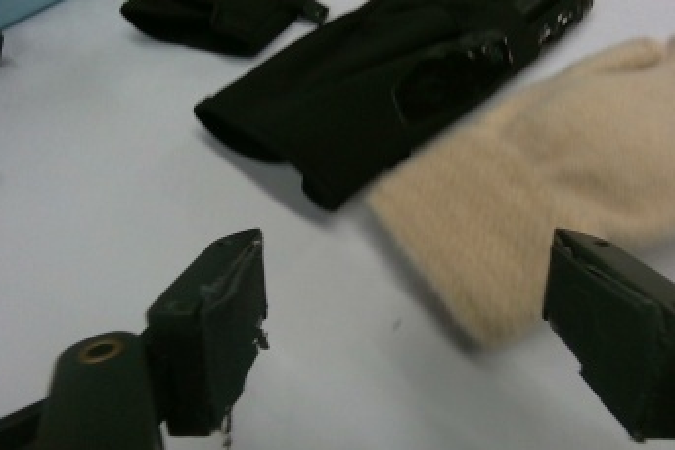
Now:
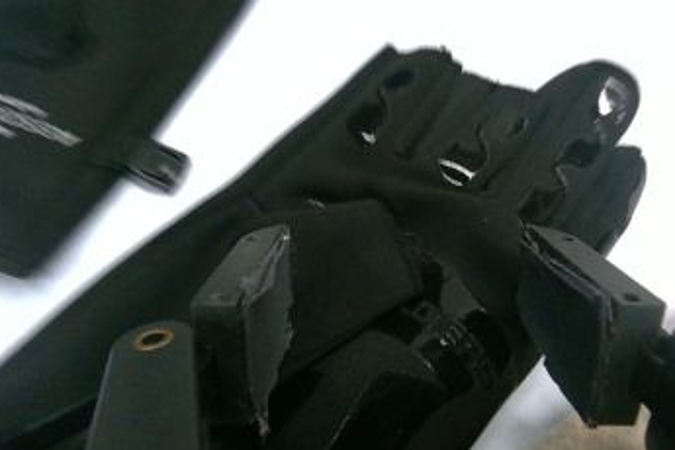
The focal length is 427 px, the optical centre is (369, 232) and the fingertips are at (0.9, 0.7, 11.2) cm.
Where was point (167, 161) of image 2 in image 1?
[319, 9]
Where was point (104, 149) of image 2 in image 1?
out of view
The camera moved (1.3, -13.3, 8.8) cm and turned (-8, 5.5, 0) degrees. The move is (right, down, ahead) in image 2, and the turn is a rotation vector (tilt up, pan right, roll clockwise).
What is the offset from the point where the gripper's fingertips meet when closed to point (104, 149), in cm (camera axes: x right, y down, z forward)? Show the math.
Match in image 1: out of view, so can't triangulate
Estimated depth ≈ 13.4 cm
Right of the camera = (x - centre x) * depth / focal length = (104 - 369) * 13.4 / 427 = -8.3 cm
Down from the camera = (y - centre y) * depth / focal length = (149 - 232) * 13.4 / 427 = -2.6 cm
Offset = (right, down, depth) - fingertips = (-8.3, -2.6, 13.4) - (0.9, 0.7, 11.2) = (-9.2, -3.3, 2.2) cm
Would closing now pinch that exact spot? no
